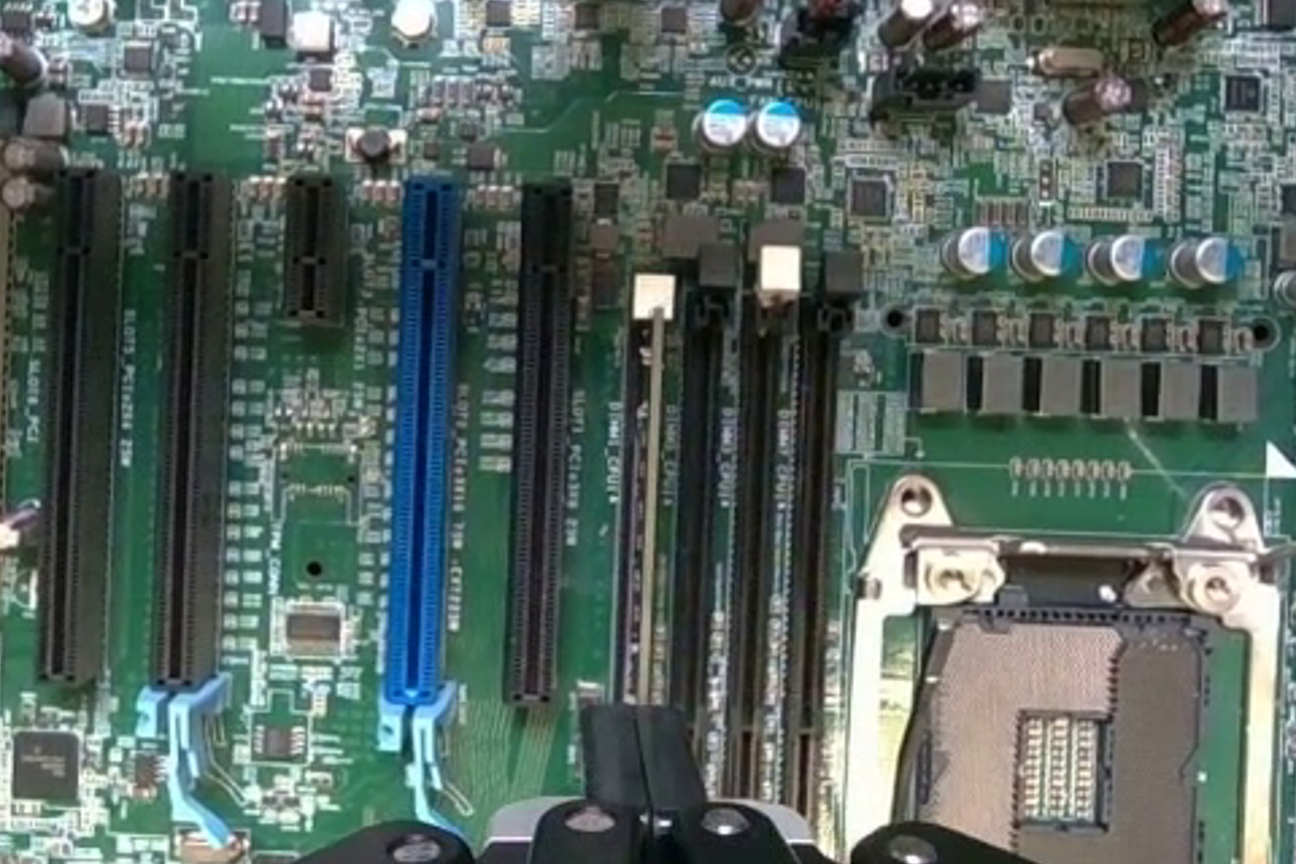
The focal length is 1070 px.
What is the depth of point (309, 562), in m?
0.191
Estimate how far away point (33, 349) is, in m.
0.192
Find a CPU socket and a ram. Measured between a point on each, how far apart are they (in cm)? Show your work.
CPU socket: pixel (1067, 719), depth ~ 19.0 cm
Ram: pixel (641, 495), depth ~ 18.9 cm
Difference across the image ~ 8.8 cm
Depth difference = 19.0 - 18.9 = 0.1 cm
Straight-line distance = sqrt(difference across the image**2 + depth difference**2) = sqrt(8.8**2 + 0.1**2) = 8.8 cm
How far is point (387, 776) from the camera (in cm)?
19.1
